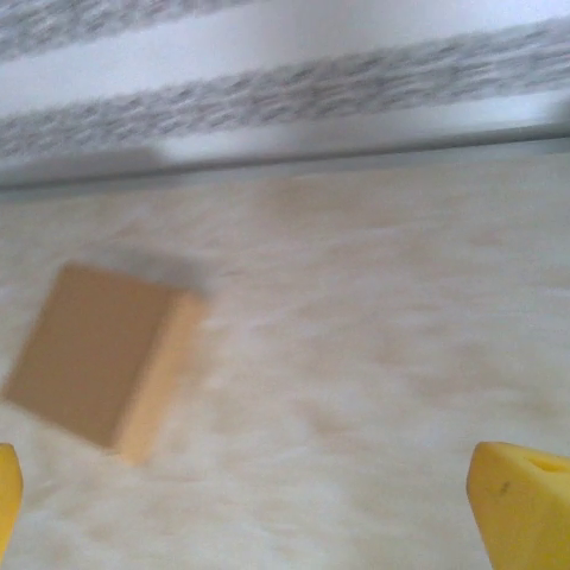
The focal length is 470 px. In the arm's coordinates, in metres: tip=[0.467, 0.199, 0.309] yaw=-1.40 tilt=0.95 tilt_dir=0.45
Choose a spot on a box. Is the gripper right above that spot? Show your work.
Box: pixel (101, 354)
Spot straight below the gripper: (387, 499)
Gap right in the picture ≈ -0.229 m
Gap up in the picture ≈ 0.123 m
Picture right, in the arm's axes = (cos(yaw), sin(yaw)) = (cos(-1.40), sin(-1.40)) = (0.170, -0.985)
Picture up, in the arm's axes = (-sin(yaw), cos(yaw)) = (0.985, 0.170)
Move = gap right × picture right + gap up × picture up = -0.229 × (0.170, -0.985) + 0.123 × (0.985, 0.170) = (0.082, 0.246) m
Target = tip + move = (0.467, 0.199) + (0.082, 0.246) = (0.549, 0.445) m
Length of the move = √(0.082² + 0.246²) = 0.259 m
Lined up (within 0.02 m)? 0.259 ≥ 0.02, so no
